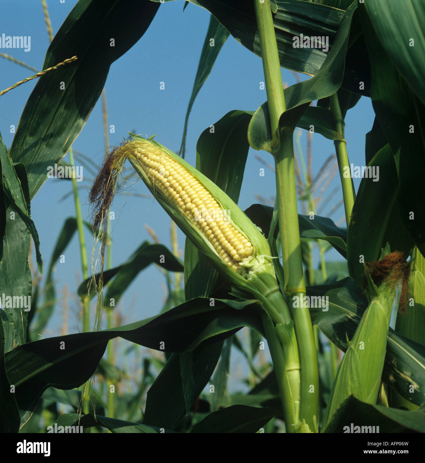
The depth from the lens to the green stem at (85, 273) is 63.2 inches.
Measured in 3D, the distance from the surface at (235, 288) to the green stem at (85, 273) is 27.1 inches.
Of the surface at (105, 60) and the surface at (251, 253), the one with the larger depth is the surface at (105, 60).
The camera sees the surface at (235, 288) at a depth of 41.2 inches.
